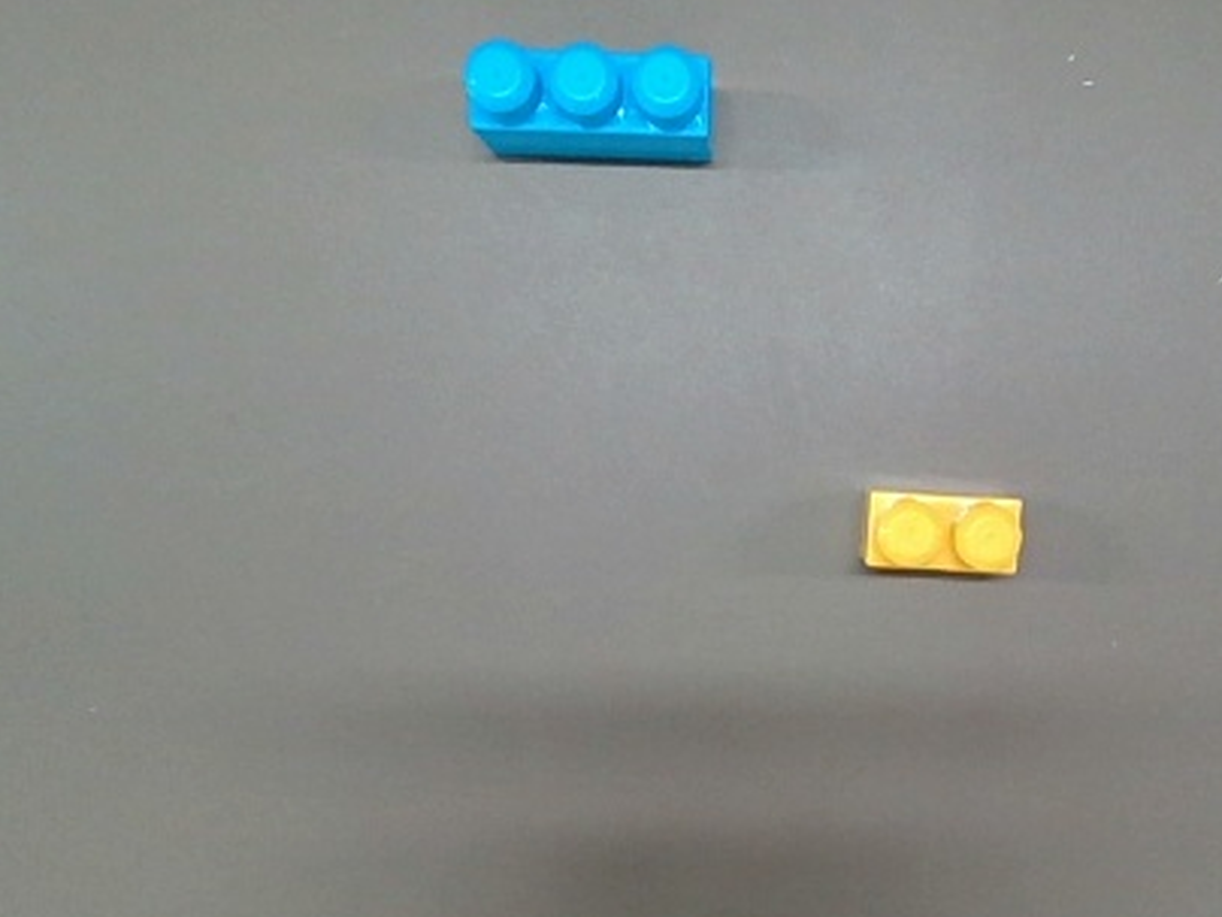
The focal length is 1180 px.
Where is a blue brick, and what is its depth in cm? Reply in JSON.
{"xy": [579, 104], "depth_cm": 45.0}
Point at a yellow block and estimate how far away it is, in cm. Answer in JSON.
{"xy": [914, 531], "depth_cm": 47.1}
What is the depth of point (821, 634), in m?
0.520
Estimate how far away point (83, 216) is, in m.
0.492
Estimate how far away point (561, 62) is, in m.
0.445
